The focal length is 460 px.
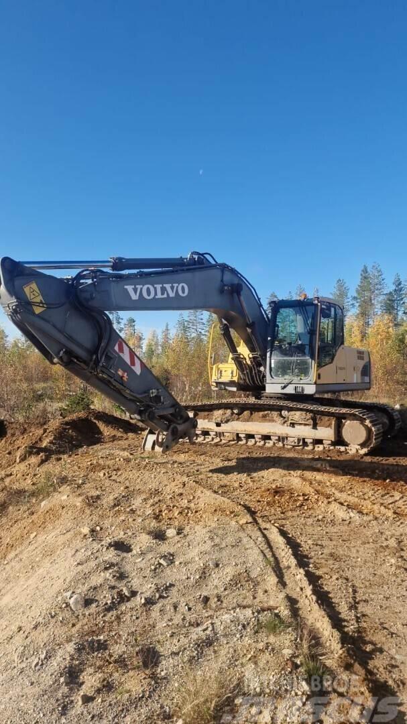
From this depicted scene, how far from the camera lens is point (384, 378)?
2984 cm

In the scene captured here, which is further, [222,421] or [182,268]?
[222,421]

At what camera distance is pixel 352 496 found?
6.73 meters

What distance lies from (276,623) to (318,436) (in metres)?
6.69

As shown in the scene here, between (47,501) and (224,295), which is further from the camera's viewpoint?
(224,295)

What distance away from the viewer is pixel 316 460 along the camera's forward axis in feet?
29.3

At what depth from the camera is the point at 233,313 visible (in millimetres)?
8773

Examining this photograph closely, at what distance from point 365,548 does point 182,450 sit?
587 centimetres

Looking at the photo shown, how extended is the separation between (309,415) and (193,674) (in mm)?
7300

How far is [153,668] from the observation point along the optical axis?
3.02 meters

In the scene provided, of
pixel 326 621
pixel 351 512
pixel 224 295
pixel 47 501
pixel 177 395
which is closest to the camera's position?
pixel 326 621

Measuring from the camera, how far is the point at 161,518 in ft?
19.0

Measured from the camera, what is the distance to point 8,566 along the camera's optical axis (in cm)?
542

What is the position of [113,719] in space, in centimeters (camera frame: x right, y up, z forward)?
(-51, -203, 262)

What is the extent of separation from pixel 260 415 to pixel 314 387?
1.79m

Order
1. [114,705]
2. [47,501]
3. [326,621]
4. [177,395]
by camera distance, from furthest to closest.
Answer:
[177,395] > [47,501] > [326,621] > [114,705]

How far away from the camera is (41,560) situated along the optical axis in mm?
5090

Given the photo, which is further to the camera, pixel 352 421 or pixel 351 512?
pixel 352 421

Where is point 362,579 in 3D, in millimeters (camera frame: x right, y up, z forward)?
(1436, -1967, 4176)

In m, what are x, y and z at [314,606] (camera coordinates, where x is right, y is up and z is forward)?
(0.87, -1.91, 3.60)

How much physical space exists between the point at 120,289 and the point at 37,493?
3601mm

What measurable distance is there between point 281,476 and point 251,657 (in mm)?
4683

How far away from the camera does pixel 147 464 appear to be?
8664 millimetres
